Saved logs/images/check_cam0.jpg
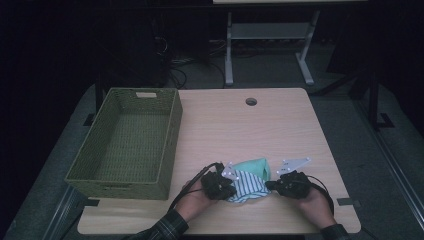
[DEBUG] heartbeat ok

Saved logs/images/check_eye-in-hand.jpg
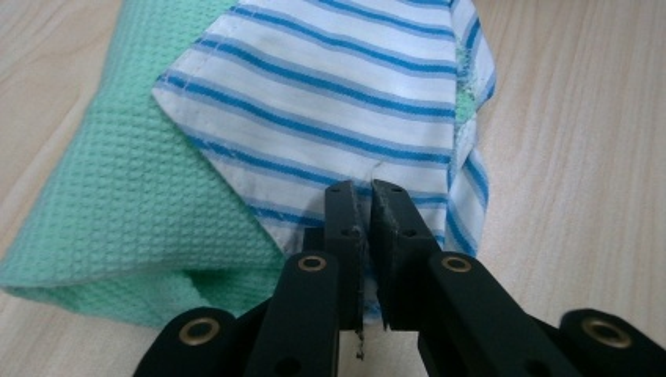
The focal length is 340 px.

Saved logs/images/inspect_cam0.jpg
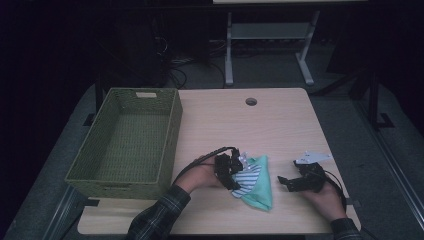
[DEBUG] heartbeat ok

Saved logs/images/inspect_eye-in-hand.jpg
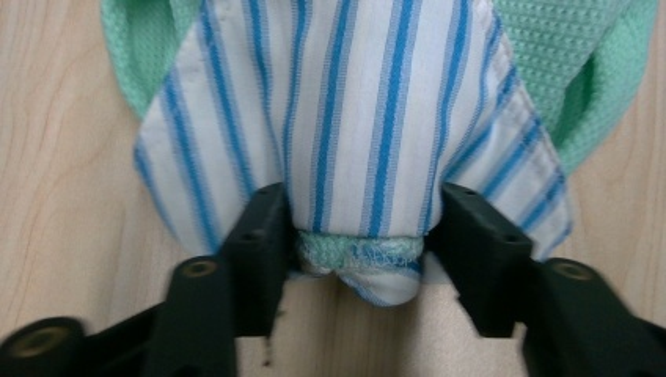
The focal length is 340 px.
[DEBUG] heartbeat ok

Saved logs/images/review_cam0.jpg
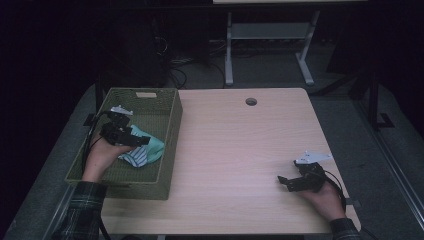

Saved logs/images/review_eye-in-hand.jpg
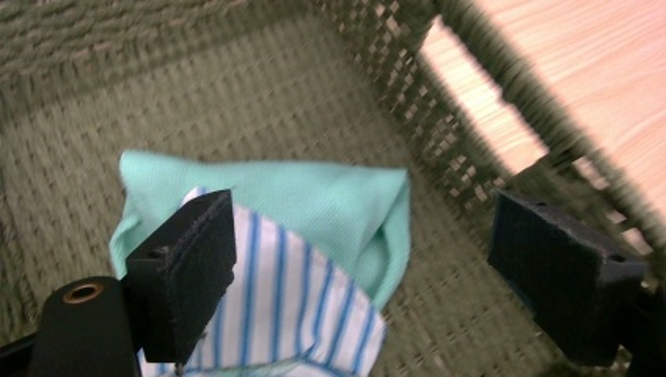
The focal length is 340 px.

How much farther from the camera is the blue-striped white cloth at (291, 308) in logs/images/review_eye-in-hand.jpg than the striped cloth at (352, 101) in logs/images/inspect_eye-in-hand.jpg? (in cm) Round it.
10 centimetres
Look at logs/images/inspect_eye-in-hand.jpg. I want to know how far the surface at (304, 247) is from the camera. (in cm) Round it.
~8 centimetres
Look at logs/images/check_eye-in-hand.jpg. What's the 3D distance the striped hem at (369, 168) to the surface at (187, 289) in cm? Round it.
~6 centimetres
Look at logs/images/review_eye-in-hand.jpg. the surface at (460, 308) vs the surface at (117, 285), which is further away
The surface at (460, 308)
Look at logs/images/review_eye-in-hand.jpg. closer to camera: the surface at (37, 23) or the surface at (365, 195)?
The surface at (365, 195)
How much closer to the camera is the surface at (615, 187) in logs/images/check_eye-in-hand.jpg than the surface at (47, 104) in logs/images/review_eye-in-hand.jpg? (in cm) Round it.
11 centimetres
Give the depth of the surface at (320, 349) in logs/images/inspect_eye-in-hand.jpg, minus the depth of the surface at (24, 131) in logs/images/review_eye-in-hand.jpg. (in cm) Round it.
-12 centimetres
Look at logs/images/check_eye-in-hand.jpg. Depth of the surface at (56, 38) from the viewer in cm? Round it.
~13 centimetres
